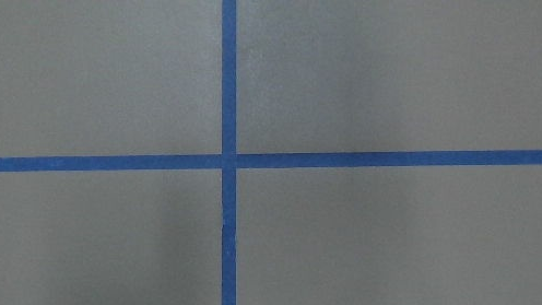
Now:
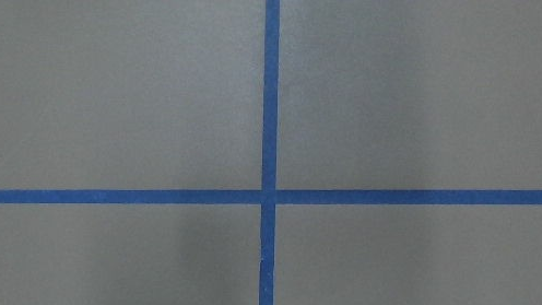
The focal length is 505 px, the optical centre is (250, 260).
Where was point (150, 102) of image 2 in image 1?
[106, 66]
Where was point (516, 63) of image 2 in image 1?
[471, 26]
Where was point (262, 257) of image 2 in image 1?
[224, 222]
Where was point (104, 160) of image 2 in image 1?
[60, 126]
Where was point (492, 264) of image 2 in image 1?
[450, 224]
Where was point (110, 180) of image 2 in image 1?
[67, 147]
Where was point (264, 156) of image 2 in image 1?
[224, 121]
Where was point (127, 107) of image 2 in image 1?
[83, 72]
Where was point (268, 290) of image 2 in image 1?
[230, 255]
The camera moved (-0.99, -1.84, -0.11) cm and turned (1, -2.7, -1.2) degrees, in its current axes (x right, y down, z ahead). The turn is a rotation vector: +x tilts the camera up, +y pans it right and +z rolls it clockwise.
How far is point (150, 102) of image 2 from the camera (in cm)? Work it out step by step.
Match in image 1: (106, 66)
Lens distortion: small
Corrected for the turn = (106, 66) rotated by (-1, 2.7, 1.2) degrees = (136, 76)
Disparity in y = 76 - 102 = -26 px
Pixels from centre = 76 - 260 = -184 px
Depth = (focal length * move down - pixels from centre * move ahead) / disparity = (505 * (-1.84) - (-184) * (-0.11)) / (-26) = (-929.2 - 20.24) / (-26) = -949.44 / (-26) = 36.5 cm
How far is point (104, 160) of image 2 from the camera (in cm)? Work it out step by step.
Match in image 1: (60, 126)
Lens distortion: small
Corrected for the turn = (60, 126) rotated by (-1, 2.7, 1.2) degrees = (90, 134)
Disparity in y = 134 - 160 = -26 px
Pixels from centre = 134 - 260 = -126 px
Depth = (focal length * move down - pixels from centre * move ahead) / disparity = (505 * (-1.84) - (-126) * (-0.11)) / (-26) = (-929.2 - 13.86) / (-26) = -943.06 / (-26) = 36.3 cm
